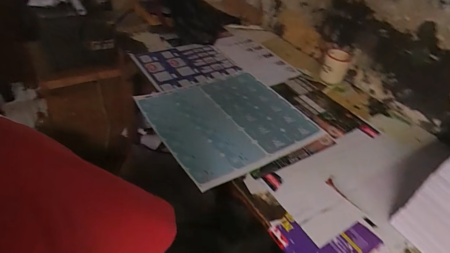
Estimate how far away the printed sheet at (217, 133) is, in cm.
79.7
